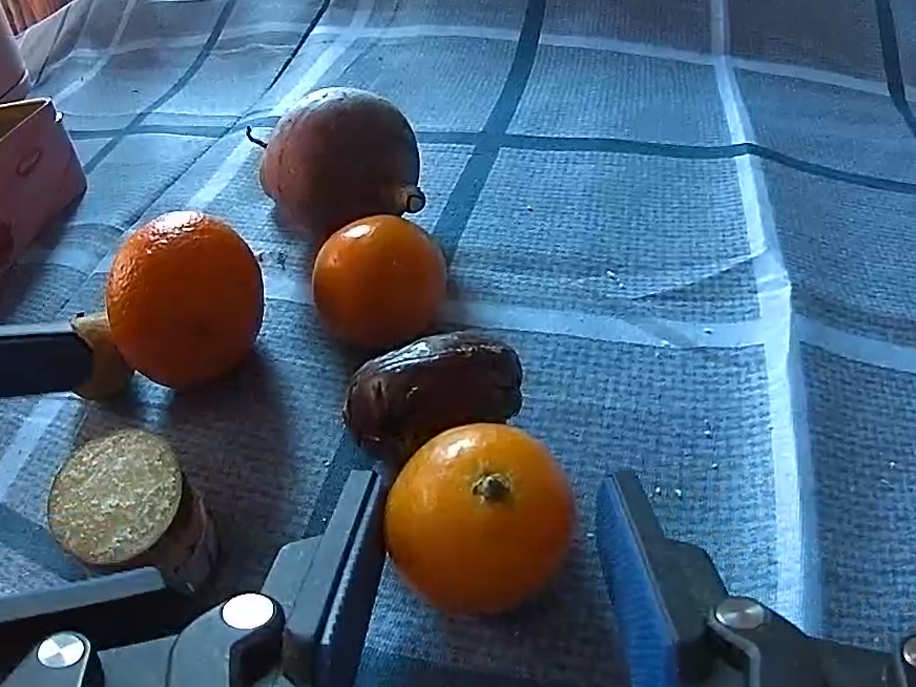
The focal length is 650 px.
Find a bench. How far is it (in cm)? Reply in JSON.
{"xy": [847, 250], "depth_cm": 19.5}
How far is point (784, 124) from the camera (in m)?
0.26
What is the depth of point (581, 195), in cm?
22.5
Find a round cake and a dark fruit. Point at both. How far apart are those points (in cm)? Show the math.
Round cake: at (119, 512), depth ≈ 10.9 cm
Dark fruit: at (434, 395), depth ≈ 12.7 cm
Difference in the image plane ≈ 6.7 cm
Depth difference = 12.7 − 10.9 = 1.8 cm
Distance = √(difference in the image plane² + depth difference²) = √(6.7² + 1.8²) = 6.9 cm
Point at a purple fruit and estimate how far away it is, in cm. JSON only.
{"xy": [337, 159], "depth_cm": 18.0}
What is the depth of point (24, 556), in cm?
12.8
